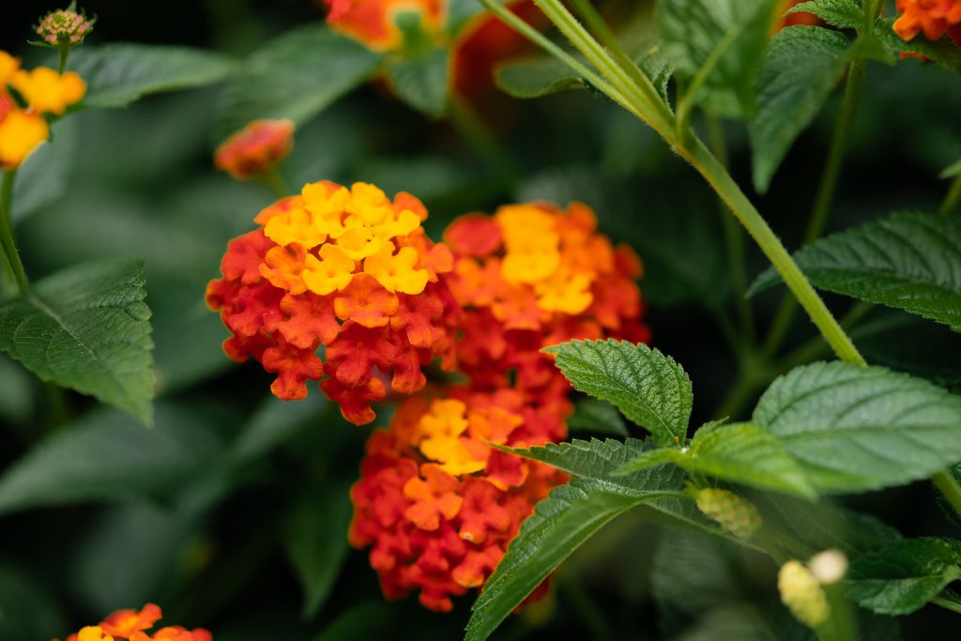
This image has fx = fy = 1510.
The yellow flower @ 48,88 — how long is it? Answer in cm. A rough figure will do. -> approx. 1 cm
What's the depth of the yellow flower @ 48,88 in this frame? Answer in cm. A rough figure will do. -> approx. 23 cm
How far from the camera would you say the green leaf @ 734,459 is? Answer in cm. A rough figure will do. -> approx. 21 cm
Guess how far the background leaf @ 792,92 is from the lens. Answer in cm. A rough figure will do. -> approx. 22 cm
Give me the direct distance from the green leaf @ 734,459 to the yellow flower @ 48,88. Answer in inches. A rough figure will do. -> approx. 5 in
